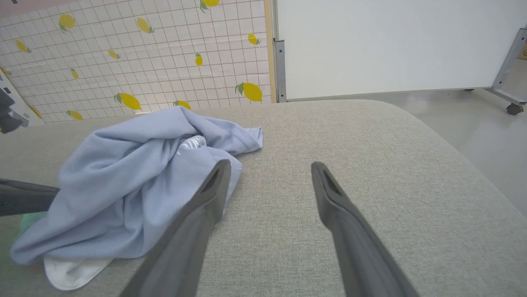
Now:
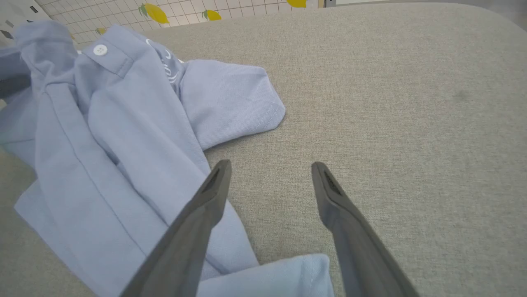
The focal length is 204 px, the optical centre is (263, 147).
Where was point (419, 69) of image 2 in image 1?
[334, 147]
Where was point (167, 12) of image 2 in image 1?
[141, 100]
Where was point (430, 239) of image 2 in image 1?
hidden
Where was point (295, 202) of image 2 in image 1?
[233, 263]
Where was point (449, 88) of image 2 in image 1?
[357, 160]
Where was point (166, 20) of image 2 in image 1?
[139, 107]
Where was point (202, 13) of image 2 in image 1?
[174, 102]
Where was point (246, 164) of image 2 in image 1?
hidden
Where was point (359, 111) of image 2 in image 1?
[289, 180]
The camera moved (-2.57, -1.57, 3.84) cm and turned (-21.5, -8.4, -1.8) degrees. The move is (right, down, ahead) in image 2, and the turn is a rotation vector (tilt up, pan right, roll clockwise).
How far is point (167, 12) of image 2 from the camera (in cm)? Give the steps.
Match in image 1: (141, 100)
Lens distortion: small
Corrected for the turn = (141, 100) rotated by (21.5, 8.4, 1.8) degrees = (165, 11)
Disparity in x = 165 - 167 = -2 px, too small to triangulate
Depth ≈ 84.7 cm
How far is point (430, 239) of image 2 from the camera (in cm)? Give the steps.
Match in image 1: hidden, so can't triangulate
Depth ≈ 13.9 cm
